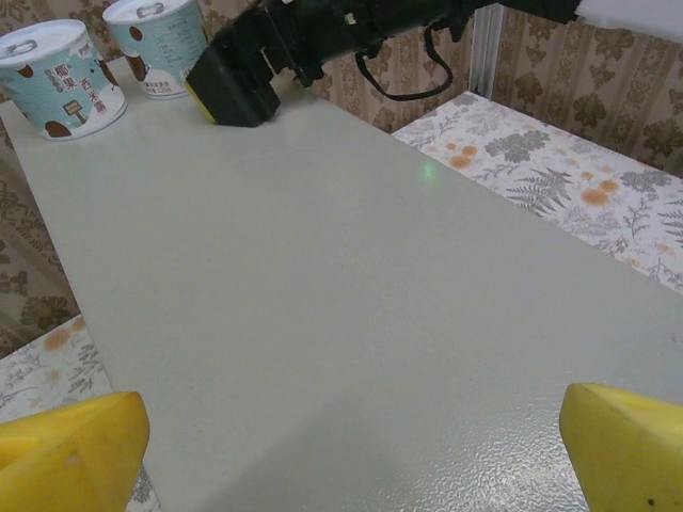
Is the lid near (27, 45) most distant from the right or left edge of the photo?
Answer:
right
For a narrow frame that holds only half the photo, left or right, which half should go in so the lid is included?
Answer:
left
